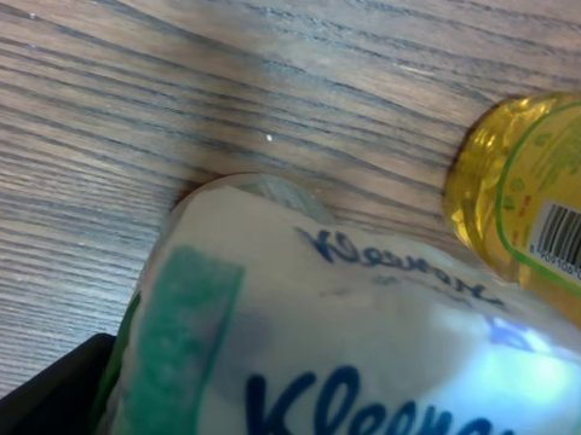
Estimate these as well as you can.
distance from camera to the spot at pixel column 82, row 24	11.7 cm
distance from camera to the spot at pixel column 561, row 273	10.2 cm
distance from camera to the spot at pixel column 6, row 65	11.7 cm
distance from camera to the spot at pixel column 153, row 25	12.0 cm
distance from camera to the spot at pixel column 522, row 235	11.5 cm
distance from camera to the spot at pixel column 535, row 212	11.1 cm
